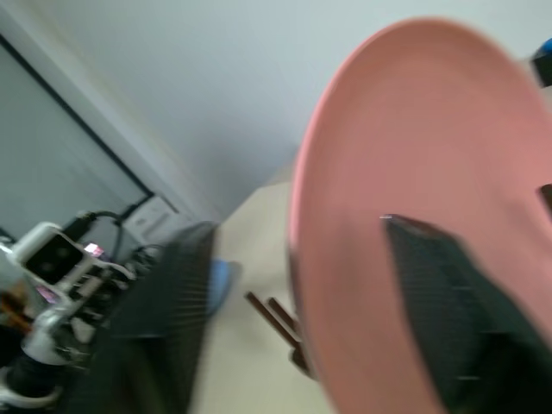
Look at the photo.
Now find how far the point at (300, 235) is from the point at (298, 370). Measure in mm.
They're about 253 mm apart.
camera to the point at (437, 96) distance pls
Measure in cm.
Roughly 15.7 cm.
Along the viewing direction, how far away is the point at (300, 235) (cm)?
Roughly 9.2 cm from the viewpoint.
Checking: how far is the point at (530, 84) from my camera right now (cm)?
The point at (530, 84) sits about 17.3 cm away.
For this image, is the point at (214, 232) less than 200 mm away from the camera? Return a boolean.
True
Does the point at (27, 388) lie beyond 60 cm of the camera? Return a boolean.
False
